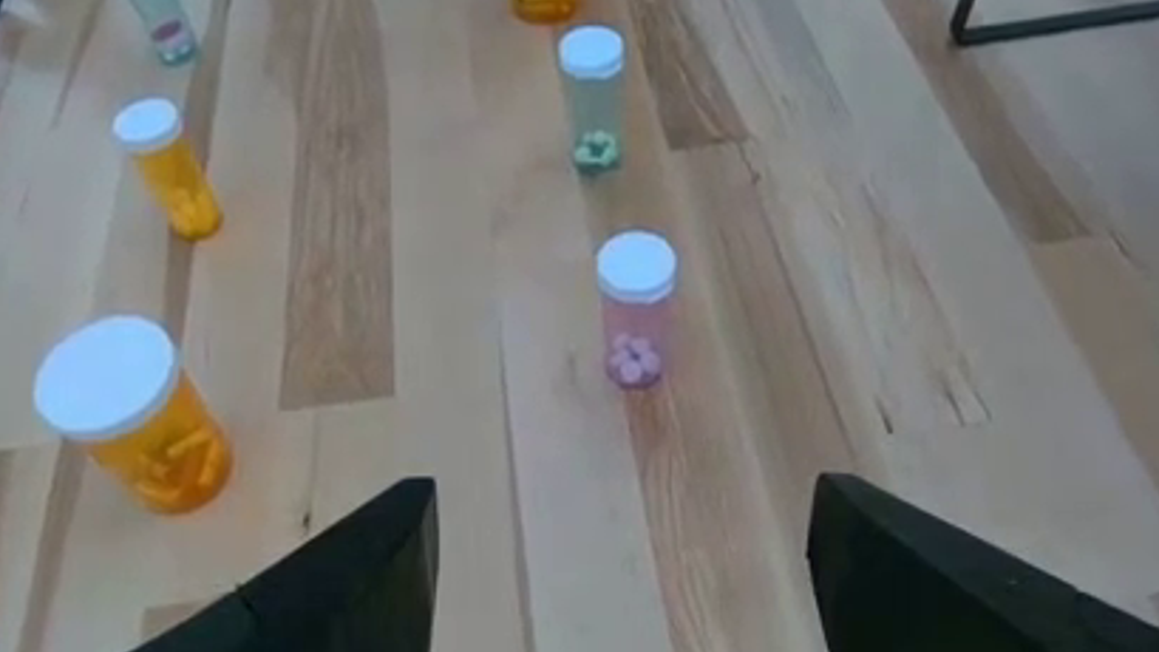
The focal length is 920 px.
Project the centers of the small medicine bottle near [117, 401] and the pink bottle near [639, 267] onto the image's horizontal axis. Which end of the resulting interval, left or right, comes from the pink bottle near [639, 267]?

Right

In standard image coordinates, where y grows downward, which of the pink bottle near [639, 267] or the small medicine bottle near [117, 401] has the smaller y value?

The pink bottle

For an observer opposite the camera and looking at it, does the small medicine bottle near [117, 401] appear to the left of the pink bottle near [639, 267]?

No

